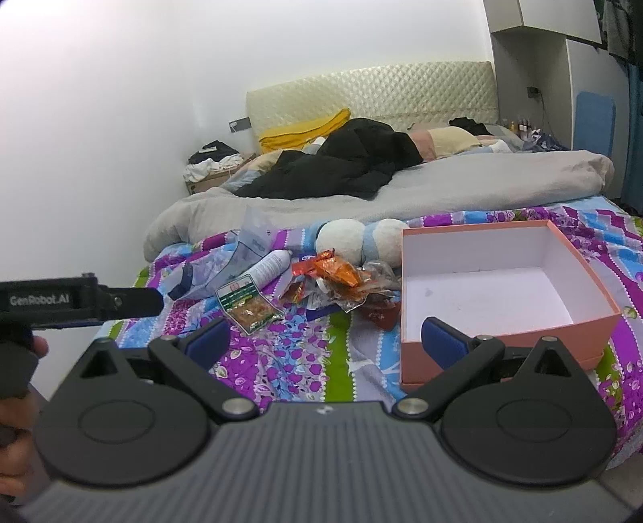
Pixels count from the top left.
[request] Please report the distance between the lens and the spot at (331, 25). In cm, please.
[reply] roughly 168 centimetres
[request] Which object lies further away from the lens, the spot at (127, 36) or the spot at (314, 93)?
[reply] the spot at (314, 93)
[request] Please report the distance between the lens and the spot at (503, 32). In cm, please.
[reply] roughly 138 centimetres
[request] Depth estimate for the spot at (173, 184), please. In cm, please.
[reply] roughly 175 centimetres
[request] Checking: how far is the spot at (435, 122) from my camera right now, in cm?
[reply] roughly 186 centimetres
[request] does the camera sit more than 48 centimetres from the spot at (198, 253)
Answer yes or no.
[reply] yes
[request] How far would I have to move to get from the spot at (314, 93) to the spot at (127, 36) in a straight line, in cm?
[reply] roughly 134 centimetres
